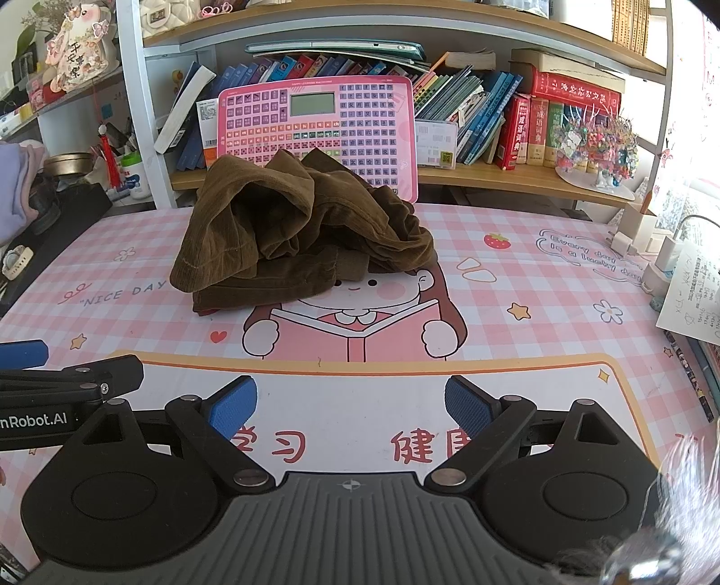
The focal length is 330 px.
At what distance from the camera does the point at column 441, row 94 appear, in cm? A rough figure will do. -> It's roughly 46 cm from the lens.
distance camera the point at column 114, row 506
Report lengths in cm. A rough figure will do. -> Approximately 4 cm.
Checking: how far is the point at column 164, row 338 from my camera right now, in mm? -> The depth is 293 mm.
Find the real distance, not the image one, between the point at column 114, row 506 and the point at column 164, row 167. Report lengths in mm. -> That's roughly 612 mm.
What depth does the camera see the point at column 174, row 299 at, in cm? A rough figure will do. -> Somewhere near 34 cm.
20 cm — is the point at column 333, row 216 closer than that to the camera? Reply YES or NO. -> NO
